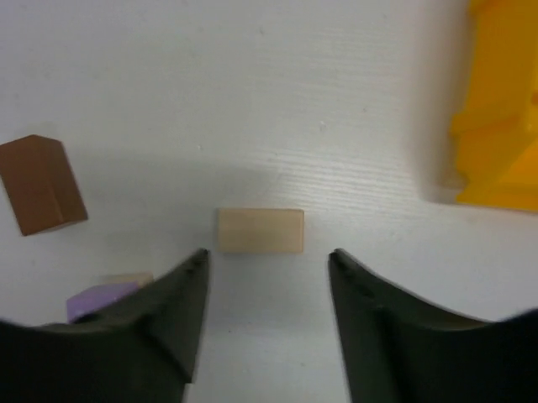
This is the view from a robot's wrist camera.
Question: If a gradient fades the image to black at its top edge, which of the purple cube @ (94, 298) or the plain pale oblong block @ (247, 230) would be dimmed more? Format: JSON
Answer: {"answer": "the plain pale oblong block"}

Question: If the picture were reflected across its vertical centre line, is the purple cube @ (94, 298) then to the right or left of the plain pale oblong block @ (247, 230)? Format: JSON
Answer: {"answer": "right"}

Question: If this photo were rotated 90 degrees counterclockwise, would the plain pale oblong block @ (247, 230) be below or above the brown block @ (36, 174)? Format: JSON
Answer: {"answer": "above"}

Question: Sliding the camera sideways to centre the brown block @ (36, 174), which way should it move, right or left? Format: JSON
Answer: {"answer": "left"}

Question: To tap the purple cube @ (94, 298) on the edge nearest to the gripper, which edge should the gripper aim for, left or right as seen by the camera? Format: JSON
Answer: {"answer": "right"}

